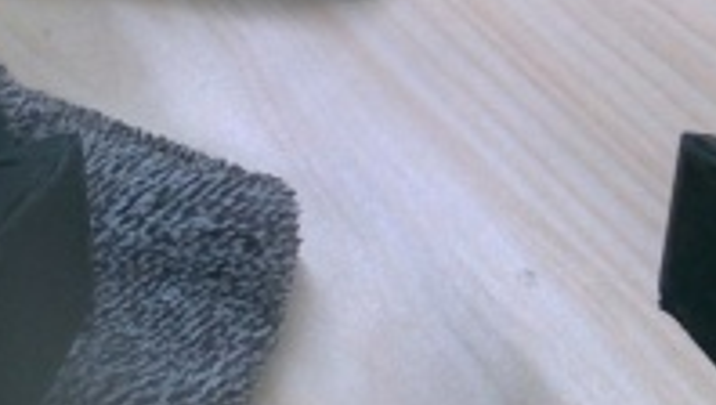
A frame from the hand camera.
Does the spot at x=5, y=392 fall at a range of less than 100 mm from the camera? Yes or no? Yes
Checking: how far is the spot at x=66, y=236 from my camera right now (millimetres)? 83 mm
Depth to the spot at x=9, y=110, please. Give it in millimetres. 117 mm
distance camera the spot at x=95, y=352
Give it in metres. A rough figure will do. 0.11 m
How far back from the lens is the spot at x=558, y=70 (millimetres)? 181 mm
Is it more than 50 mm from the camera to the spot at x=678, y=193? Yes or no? Yes
